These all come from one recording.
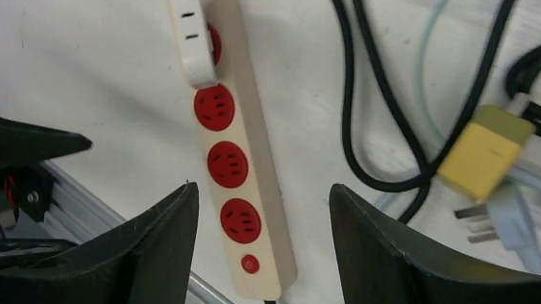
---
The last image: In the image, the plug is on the right.
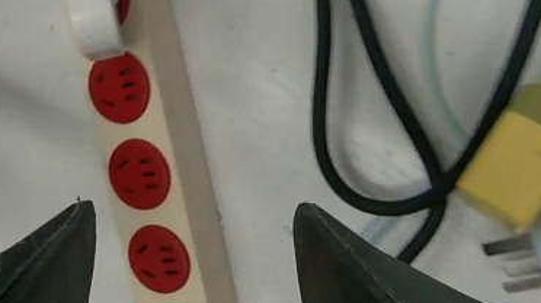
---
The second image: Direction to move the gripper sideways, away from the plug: left.
